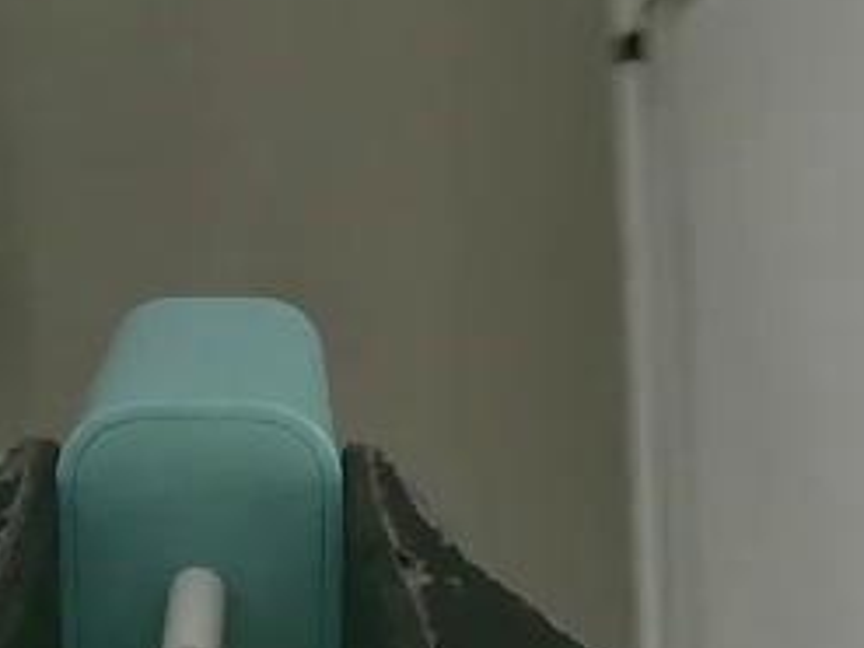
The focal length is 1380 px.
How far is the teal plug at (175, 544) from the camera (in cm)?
11.8
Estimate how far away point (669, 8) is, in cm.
35.8
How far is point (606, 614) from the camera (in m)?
0.294
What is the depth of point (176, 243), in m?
0.262
